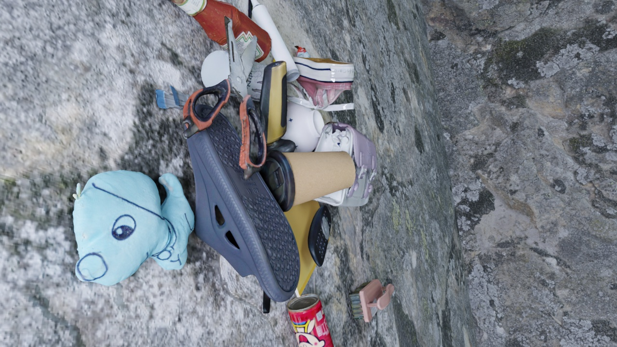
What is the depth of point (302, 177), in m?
0.63
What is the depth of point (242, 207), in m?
0.52
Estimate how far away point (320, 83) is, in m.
0.72
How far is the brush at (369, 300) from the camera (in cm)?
94.8
